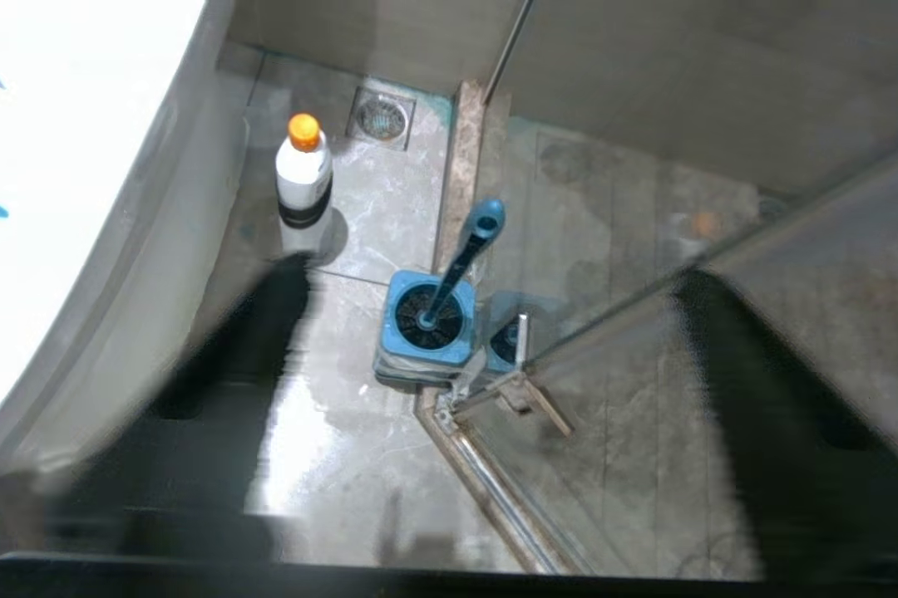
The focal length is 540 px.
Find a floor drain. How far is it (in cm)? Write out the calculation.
Pixel: (382, 110)
Opposite edges: (351, 112), (409, 125)
Span in the image = √((409 − 351)² + (125 − 112)²) = 59 px
Actual span ≈ 9.5 cm
Distance = focal length × actual span ÷ span in the image = 540 × 9.5 ÷ 59 = 86.9 cm
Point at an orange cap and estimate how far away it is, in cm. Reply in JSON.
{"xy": [304, 129], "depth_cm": 52.9}
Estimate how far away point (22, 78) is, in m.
0.343
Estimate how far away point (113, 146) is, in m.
0.352
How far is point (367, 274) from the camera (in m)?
0.785
